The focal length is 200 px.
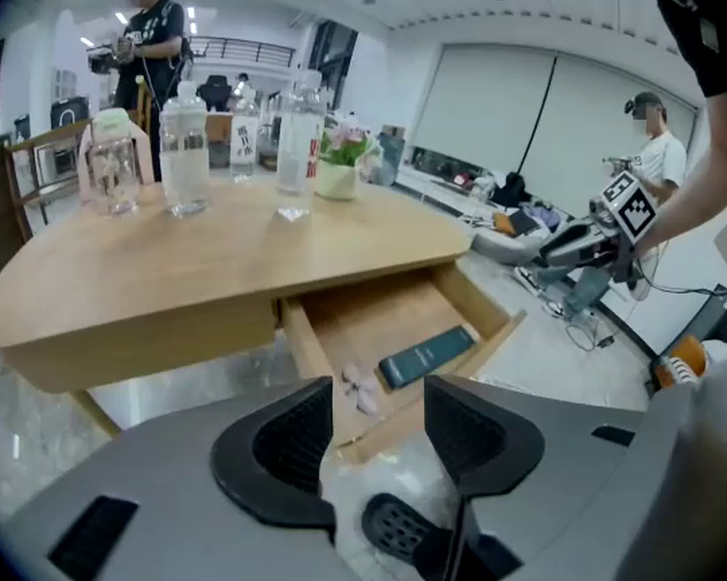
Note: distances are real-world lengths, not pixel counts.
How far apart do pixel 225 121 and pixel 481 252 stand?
132.29 inches

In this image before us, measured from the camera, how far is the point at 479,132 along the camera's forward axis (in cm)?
197.1

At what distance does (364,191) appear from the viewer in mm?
549

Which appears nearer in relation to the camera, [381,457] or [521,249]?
[381,457]

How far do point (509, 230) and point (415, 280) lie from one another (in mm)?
1830

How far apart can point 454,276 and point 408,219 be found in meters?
0.160

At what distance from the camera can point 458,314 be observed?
0.383 m

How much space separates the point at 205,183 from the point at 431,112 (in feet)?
11.366

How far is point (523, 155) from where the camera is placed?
1708mm

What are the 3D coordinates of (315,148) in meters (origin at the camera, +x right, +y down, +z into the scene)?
(-0.072, -0.205, 0.253)

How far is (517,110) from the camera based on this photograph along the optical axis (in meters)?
1.500

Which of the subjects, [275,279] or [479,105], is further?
[479,105]

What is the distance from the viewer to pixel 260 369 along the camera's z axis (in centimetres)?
56.3

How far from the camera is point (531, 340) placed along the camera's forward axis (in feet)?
2.809

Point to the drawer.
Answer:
[404, 327]

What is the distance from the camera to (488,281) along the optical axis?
1.275 metres

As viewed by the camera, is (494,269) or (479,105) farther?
(479,105)

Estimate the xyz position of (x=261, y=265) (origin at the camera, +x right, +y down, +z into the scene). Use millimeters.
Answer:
(-109, -26, 206)
